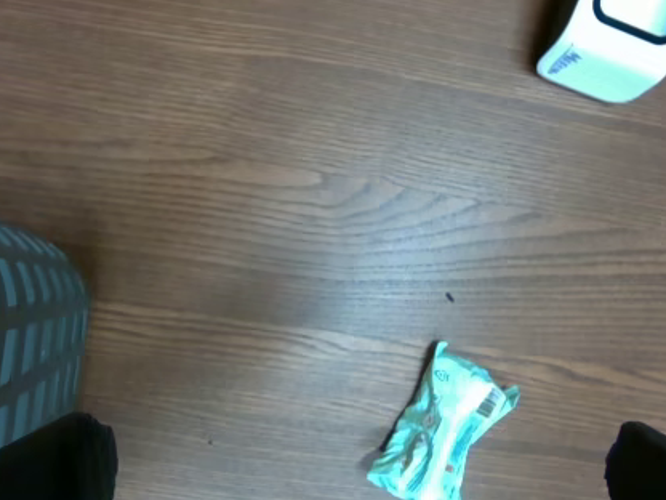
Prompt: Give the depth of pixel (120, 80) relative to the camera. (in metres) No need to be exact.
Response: The depth is 0.40 metres.

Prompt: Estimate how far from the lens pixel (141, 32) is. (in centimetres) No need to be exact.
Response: I'd estimate 41 centimetres.

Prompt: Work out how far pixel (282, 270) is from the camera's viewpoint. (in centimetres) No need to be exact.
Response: I'd estimate 41 centimetres.

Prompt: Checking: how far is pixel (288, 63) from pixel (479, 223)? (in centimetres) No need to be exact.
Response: Estimated: 20 centimetres.

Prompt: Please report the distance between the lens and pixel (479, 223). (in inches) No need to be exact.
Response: It's about 17 inches away.

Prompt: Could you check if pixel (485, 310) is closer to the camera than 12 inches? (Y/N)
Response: N

